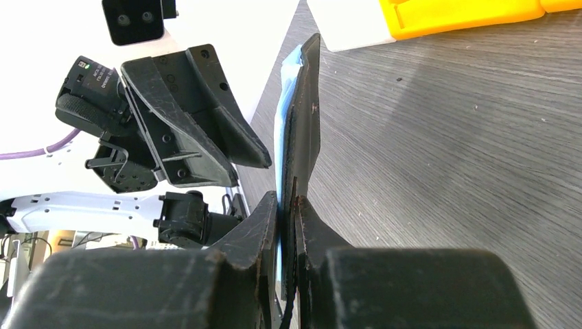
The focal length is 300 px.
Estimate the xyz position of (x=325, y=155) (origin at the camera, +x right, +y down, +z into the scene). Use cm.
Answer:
(4.1, -1.3, 37.2)

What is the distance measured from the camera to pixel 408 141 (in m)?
0.258

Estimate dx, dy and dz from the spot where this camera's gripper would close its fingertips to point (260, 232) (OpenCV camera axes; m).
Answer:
(-0.007, 0.004, -0.058)

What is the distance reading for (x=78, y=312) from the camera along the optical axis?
3.0 centimetres

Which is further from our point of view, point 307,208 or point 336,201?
point 336,201

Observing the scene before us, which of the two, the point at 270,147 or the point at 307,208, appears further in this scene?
the point at 270,147

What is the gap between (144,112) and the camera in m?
0.220

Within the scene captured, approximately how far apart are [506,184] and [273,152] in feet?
1.275

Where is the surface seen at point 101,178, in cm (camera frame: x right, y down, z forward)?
(-22.4, 1.5, 34.4)

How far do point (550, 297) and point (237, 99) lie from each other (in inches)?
27.20

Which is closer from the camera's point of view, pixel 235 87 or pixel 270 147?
pixel 270 147

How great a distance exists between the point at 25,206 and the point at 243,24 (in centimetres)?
52.9

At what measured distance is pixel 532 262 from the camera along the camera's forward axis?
0.159 meters

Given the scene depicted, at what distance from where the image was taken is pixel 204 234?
49.3 cm

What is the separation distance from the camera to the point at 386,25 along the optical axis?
10.27 inches

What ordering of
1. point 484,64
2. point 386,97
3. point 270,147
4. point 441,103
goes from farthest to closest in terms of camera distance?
point 270,147, point 386,97, point 441,103, point 484,64

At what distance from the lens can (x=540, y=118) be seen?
0.569 feet

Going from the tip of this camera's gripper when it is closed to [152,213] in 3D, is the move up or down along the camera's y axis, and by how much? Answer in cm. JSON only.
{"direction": "down", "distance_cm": 5.8}

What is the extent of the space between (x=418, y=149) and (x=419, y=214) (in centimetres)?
5.4

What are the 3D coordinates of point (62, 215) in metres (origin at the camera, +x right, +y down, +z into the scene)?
(-0.328, 0.071, 0.419)

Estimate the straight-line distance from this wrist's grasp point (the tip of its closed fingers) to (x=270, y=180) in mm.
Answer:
364

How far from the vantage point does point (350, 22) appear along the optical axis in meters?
0.307

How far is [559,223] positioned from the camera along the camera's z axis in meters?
0.153

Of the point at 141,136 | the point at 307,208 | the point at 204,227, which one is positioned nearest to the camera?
the point at 307,208

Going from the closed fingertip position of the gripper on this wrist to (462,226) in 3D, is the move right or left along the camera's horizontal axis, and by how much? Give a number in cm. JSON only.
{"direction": "right", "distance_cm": 11.7}

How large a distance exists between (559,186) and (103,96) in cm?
34.9

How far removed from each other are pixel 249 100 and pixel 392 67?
497 millimetres
